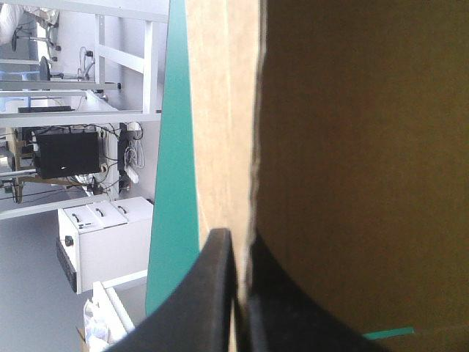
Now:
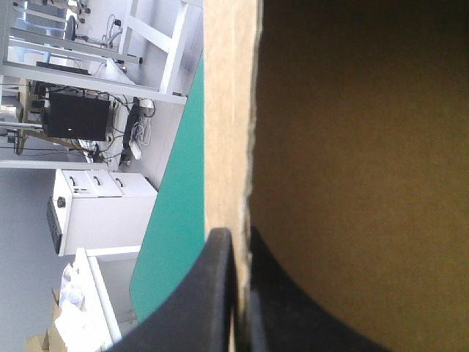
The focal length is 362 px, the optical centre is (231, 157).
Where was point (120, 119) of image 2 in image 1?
[111, 147]
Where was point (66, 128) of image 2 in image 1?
[59, 167]
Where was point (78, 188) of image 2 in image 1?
[83, 223]
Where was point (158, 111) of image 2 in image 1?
[146, 131]
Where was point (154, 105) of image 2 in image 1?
[140, 126]
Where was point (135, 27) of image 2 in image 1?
[107, 54]
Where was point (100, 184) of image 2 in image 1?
[103, 215]
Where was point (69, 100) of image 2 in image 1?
[57, 139]
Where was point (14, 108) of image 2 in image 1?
[5, 158]
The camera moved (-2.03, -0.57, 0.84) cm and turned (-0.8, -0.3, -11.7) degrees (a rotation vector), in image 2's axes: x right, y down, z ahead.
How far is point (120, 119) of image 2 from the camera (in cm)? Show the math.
In image 1: (111, 147)
Lens distortion: small
Corrected for the turn = (111, 147) rotated by (0.8, 0.3, 11.7) degrees = (118, 118)
Disparity in x = 118 − 120 = -2 px, too small to triangulate
Estimated depth ≈ 321.0 cm
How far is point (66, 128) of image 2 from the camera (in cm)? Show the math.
In image 1: (59, 167)
Lens distortion: small
Corrected for the turn = (59, 167) rotated by (0.8, 0.3, 11.7) degrees = (63, 127)
Disparity in x = 63 − 66 = -3 px, too small to triangulate
Estimated depth ≈ 303.9 cm
